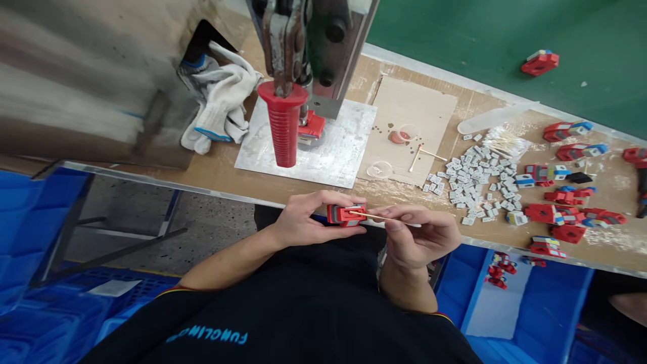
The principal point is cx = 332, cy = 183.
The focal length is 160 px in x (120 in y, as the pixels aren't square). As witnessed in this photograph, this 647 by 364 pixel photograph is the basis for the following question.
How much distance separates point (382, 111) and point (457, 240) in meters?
0.287

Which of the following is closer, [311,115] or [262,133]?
[311,115]

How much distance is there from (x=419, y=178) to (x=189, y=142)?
0.392 m

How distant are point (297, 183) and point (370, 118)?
198mm

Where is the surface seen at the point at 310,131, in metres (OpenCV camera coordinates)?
(-0.025, -0.079, 0.181)

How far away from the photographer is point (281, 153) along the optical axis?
12.7cm

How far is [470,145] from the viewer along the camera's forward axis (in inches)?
12.63

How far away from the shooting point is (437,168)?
1.023 feet

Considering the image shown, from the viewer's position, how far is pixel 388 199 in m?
0.303

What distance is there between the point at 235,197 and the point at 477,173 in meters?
0.466

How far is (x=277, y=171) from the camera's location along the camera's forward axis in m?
0.261

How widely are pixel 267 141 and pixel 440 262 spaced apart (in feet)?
2.571

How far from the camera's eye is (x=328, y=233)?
0.184 meters

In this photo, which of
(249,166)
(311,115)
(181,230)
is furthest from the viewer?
(181,230)

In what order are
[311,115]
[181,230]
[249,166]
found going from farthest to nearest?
[181,230], [249,166], [311,115]

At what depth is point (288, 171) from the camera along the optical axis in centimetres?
26.5

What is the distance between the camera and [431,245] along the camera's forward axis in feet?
0.529

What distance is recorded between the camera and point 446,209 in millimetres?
320

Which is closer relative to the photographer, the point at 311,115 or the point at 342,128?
the point at 311,115

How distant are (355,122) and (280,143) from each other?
0.677ft

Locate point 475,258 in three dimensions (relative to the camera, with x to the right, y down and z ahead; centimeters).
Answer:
(45.2, 31.5, 49.8)

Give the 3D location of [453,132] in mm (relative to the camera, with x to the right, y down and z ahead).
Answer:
(241, -132, 315)
